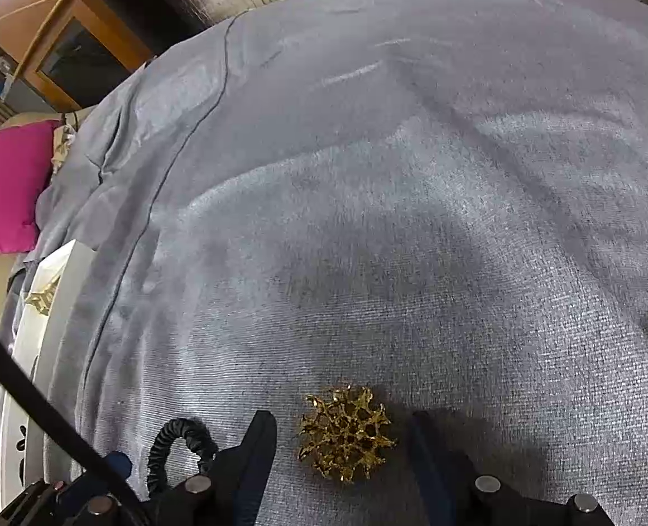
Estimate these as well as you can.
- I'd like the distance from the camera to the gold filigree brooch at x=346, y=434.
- The picture puts the gold filigree brooch at x=346, y=434 at a depth of 11.4 centimeters.
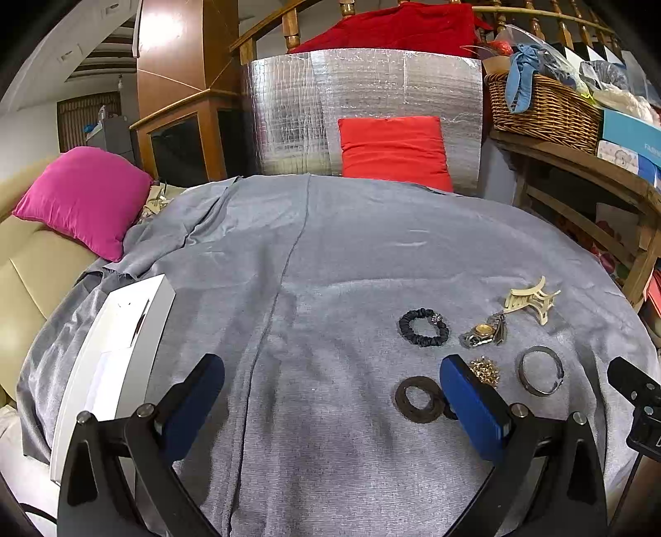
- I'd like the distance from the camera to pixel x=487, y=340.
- The picture puts pixel x=487, y=340 at a depth of 23.9 centimeters.
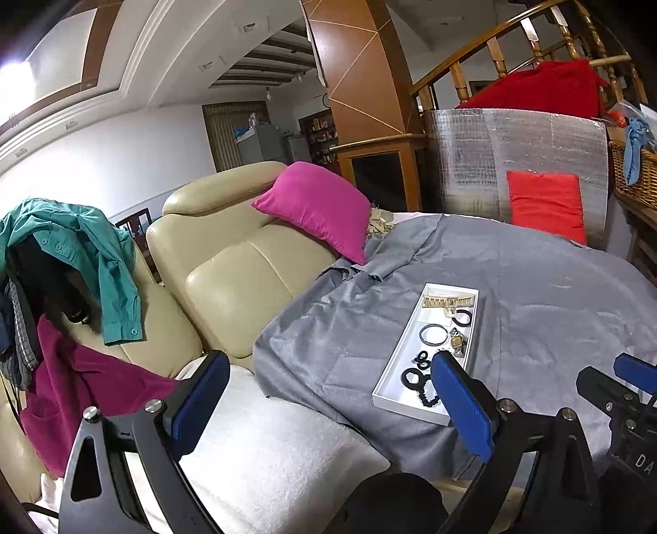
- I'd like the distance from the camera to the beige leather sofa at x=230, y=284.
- The picture puts the beige leather sofa at x=230, y=284 at a depth of 66.7 centimeters.
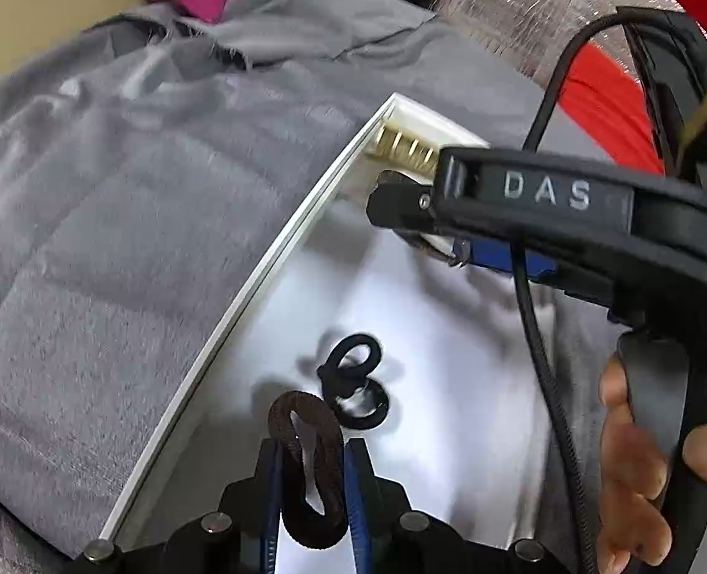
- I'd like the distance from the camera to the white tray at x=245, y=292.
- The picture puts the white tray at x=245, y=292 at a depth of 12.5 centimeters.
